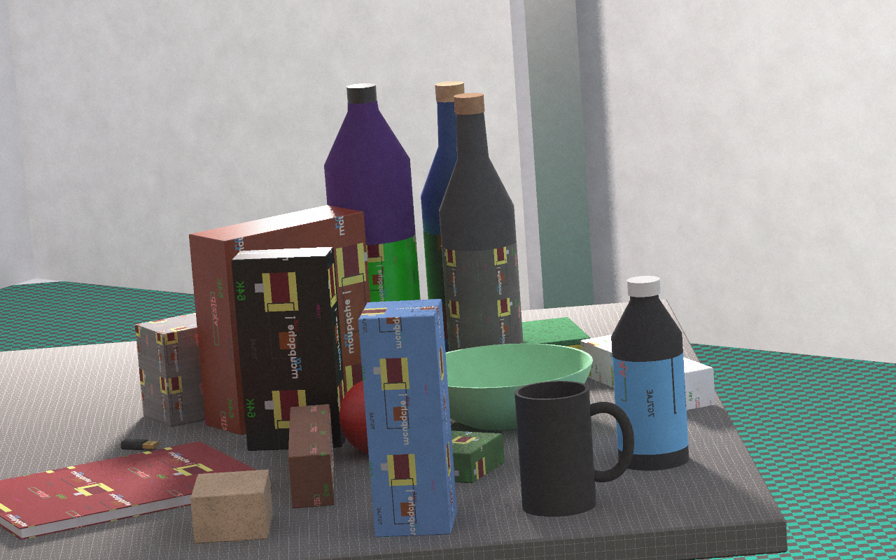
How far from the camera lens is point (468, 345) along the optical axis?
3.181 m

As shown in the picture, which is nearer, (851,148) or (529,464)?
(529,464)

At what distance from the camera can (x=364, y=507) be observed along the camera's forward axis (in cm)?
282.5

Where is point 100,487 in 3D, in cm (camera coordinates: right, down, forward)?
(-32.0, 19.1, 291.3)

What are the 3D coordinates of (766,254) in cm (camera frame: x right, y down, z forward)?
(63.5, -5.1, 629.8)

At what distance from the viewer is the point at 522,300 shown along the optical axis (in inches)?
263.48

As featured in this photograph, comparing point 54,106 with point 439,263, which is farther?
point 54,106

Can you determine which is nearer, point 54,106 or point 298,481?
point 298,481

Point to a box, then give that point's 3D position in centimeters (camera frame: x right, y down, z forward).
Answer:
(311,456), at (-12.2, 15.8, 282.9)

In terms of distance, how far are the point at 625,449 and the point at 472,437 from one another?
0.677 ft

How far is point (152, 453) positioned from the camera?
3020 millimetres

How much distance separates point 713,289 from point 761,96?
423mm

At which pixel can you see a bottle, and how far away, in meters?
[478, 241], 3.155 meters

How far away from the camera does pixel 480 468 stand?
2.892 m

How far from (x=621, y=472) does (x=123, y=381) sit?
0.772 metres

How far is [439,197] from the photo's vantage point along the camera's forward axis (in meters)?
3.240

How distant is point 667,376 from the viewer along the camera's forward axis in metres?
2.863

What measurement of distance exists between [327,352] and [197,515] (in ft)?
1.036

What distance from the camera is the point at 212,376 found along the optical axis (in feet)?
10.256
